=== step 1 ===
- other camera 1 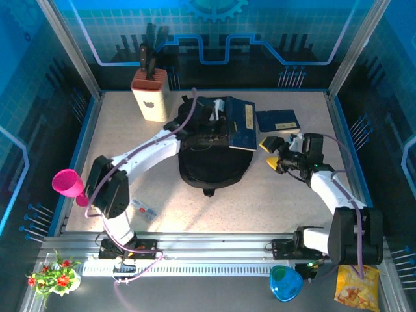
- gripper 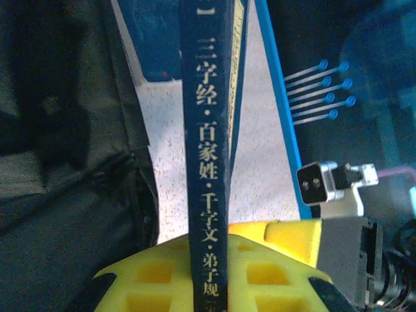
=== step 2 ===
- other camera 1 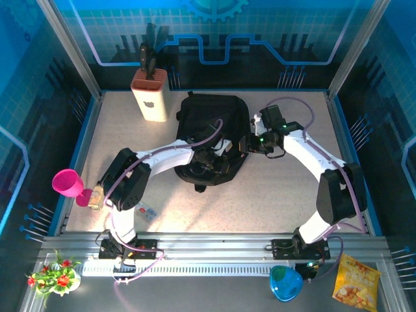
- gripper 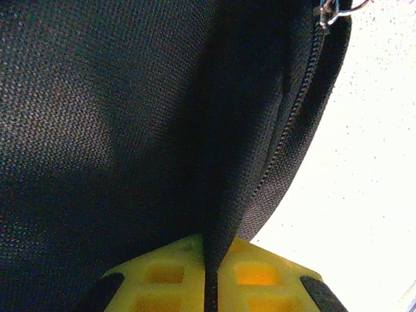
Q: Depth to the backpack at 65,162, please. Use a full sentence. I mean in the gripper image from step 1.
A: Measured from the camera, the backpack at 65,162 is 19.7 centimeters away.
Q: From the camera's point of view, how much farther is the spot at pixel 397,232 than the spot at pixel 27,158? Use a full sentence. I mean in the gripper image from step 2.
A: From the camera, the spot at pixel 397,232 is more distant than the spot at pixel 27,158 by 16.9 centimeters.
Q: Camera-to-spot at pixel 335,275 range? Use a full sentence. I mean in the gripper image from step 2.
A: Along the camera's viewing axis, the spot at pixel 335,275 is 20.5 centimeters out.
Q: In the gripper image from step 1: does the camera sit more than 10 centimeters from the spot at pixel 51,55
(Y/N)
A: Y
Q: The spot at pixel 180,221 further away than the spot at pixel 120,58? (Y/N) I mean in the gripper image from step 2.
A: Y
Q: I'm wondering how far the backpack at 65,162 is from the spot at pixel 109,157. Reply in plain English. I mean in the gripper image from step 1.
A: Straight-line distance, the spot at pixel 109,157 to the backpack at 65,162: 3.9 centimeters.
